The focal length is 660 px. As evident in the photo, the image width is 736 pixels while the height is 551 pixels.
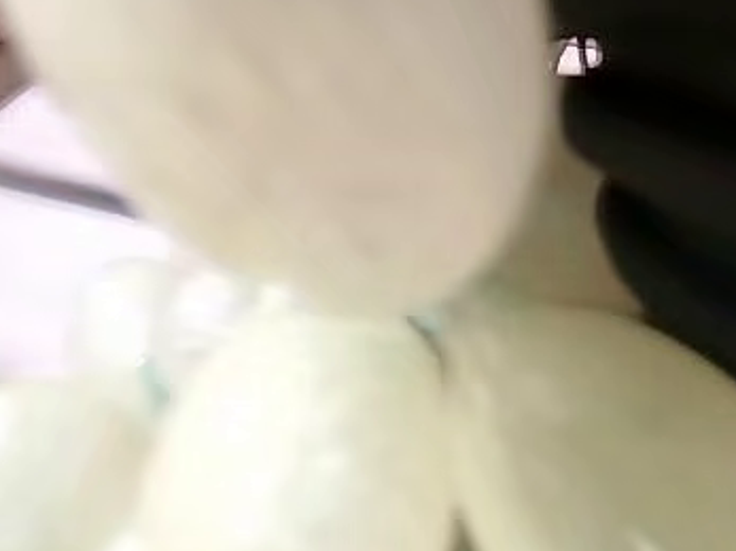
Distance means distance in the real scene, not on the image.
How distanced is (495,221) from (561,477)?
0.025m

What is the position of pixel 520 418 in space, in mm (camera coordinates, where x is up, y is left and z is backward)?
(-14, -15, -64)

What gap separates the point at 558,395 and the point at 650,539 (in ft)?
0.053

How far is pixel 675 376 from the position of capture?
0.061m

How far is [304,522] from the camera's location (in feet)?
0.199

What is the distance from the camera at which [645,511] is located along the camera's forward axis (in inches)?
2.23

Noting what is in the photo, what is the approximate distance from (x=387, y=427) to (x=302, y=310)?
0.015 meters

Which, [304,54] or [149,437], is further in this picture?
[149,437]

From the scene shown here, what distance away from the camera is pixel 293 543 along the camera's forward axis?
60mm

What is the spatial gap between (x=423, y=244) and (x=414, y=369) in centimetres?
1.5

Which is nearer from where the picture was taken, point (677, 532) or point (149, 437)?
point (677, 532)

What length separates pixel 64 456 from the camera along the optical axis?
0.263ft

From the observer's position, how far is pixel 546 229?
68 mm

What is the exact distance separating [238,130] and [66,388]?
0.047 meters

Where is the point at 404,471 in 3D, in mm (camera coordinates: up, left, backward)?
(-19, -3, -64)

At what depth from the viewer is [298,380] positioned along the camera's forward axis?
68 mm

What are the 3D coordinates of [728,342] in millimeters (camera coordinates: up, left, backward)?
(-6, -33, -58)

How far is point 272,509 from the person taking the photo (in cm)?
6.2

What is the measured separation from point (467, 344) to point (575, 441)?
16mm

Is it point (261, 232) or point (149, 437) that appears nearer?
point (261, 232)

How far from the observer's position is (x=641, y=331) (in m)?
0.063
